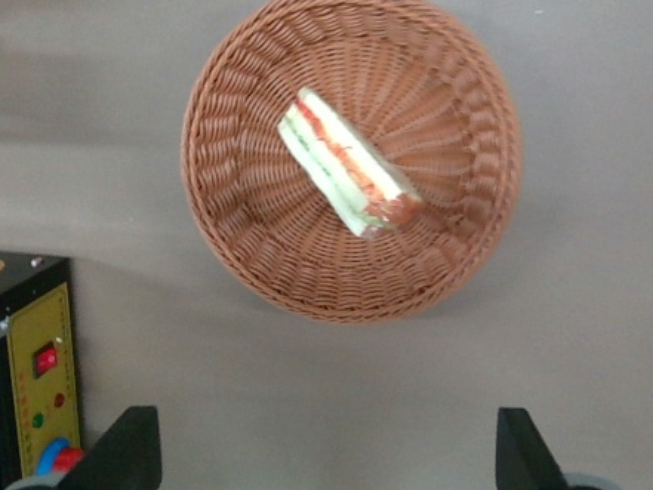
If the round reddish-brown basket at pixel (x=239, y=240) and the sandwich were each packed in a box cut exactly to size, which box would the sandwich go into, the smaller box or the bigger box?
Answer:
the smaller box
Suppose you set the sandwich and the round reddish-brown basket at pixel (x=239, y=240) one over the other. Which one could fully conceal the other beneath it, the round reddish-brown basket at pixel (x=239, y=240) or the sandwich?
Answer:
the round reddish-brown basket
